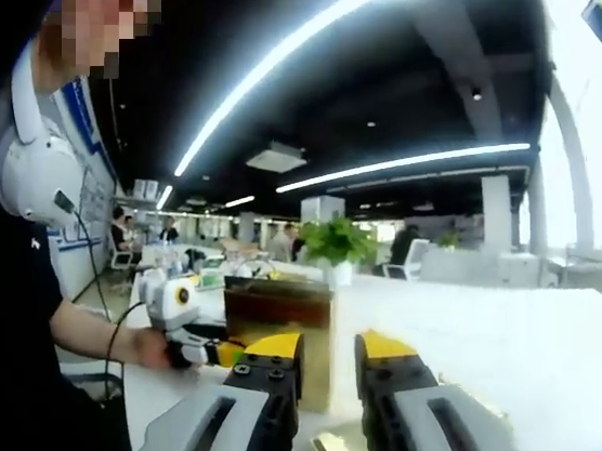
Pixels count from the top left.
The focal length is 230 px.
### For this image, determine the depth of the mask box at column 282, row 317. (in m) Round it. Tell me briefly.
That's 0.2 m.

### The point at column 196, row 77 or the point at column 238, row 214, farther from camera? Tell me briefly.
That's the point at column 238, row 214.

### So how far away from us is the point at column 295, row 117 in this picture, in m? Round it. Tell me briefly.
Depth: 3.1 m.

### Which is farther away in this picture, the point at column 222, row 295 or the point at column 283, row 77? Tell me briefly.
The point at column 283, row 77 is deeper.

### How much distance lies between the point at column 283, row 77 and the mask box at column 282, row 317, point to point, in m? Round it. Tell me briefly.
They're about 2.8 m apart.

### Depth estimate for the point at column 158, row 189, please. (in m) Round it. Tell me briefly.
Looks like 4.8 m.

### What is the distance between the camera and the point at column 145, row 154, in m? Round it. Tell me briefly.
I'd estimate 3.8 m.

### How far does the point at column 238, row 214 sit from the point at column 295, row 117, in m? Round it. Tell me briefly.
roughly 3.0 m

